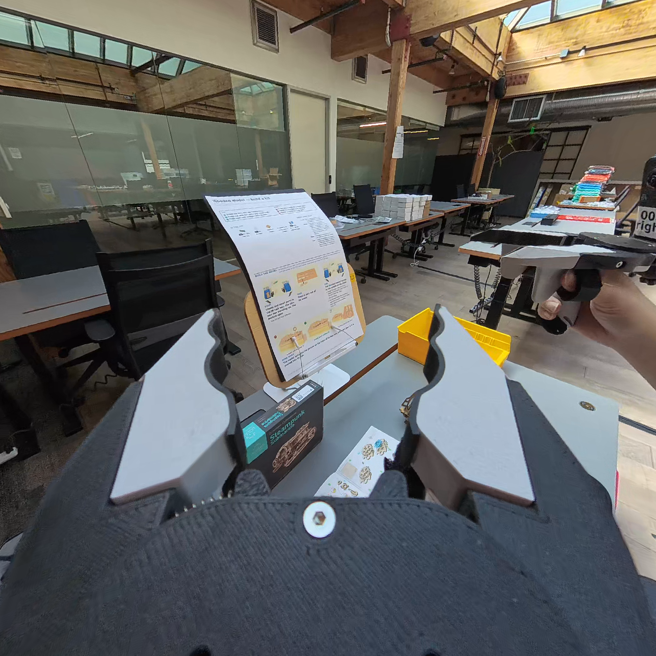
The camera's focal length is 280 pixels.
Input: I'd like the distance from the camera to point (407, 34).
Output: 3.72 m
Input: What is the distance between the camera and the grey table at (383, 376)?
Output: 0.85 m
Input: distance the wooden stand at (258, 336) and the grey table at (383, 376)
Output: 0.44 m
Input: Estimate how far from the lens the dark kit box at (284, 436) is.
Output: 0.51 m
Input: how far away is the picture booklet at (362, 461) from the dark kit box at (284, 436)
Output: 0.20 m
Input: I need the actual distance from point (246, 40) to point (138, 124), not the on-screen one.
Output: 1.83 m
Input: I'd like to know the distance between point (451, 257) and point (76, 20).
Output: 5.10 m
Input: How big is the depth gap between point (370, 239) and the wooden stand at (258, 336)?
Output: 2.34 m
